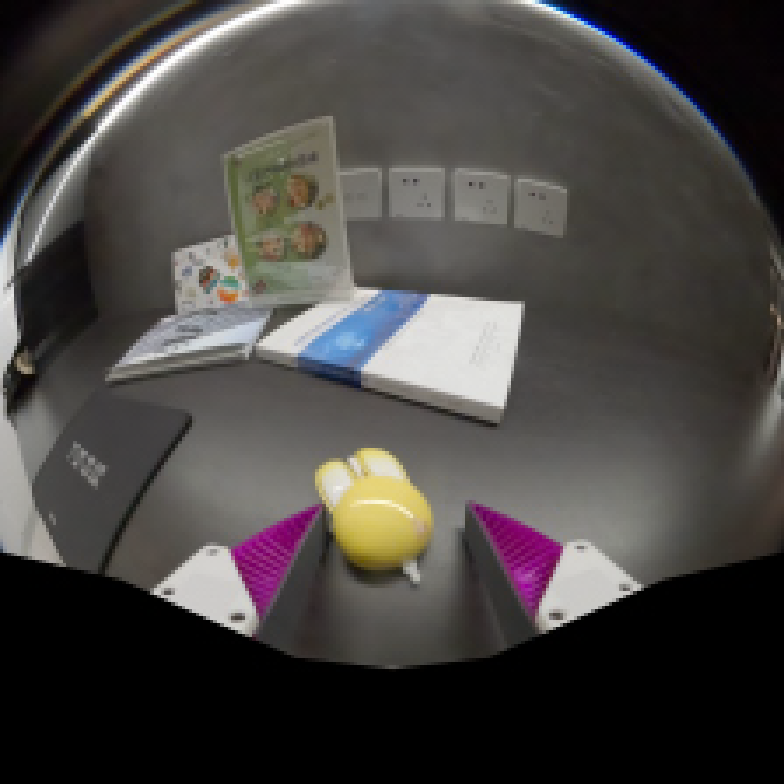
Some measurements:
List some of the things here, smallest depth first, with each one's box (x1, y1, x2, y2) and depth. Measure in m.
1. yellow computer mouse: [315, 448, 434, 584]; 0.152 m
2. white blue book: [256, 290, 525, 424]; 0.325 m
3. white power outlet: [514, 178, 567, 238]; 0.380 m
4. white power outlet: [455, 168, 511, 224]; 0.395 m
5. white power outlet: [388, 168, 444, 217]; 0.411 m
6. gray book: [105, 304, 273, 385]; 0.418 m
7. white power outlet: [340, 168, 382, 220]; 0.423 m
8. white patterned card: [172, 234, 248, 315]; 0.517 m

